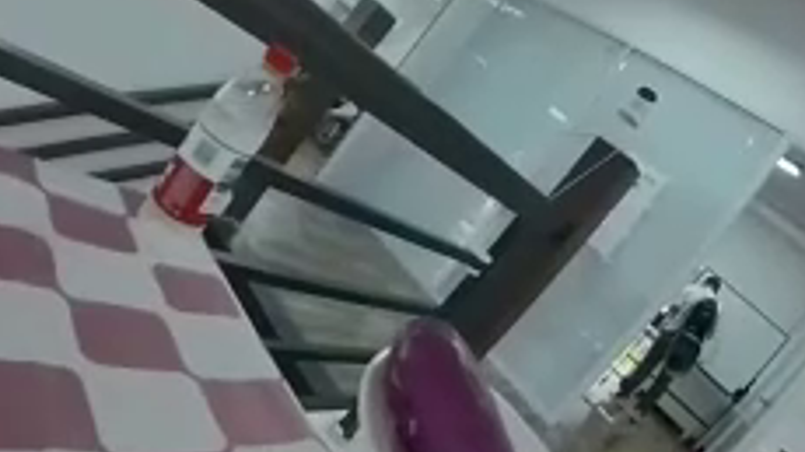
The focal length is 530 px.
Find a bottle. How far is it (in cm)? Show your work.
Position in the image: (229, 127)
Edges: (175, 218), (281, 49)
Apparent size = √((281 - 175)² + (218 - 49)²) = 199 px
Real size ≈ 19.8 cm
Distance from the camera = focal length · real size / apparent size = 530 · 19.8 / 199 = 52.7 cm
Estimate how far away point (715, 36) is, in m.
3.26
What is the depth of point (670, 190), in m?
3.39
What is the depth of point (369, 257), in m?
3.94
